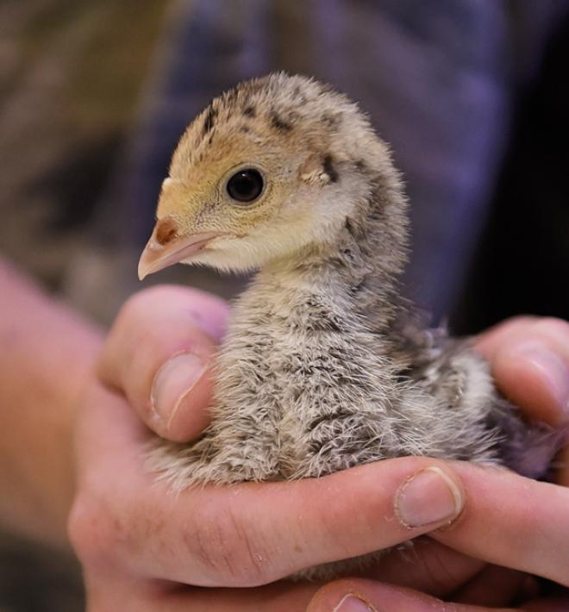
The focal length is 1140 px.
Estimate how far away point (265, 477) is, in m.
0.201
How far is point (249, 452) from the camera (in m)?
0.201
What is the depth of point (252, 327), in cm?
21.1
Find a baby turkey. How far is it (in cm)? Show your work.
Position in the image: (318, 301)
Opposite edges: (225, 94), (373, 556)
Span in pixels = √((373 - 225)² + (556 - 94)²) = 485 px
Physical span ≈ 8.8 cm
Depth = focal length · physical span / span in pixels = 1140 · 8.8 / 485 = 20.7 cm
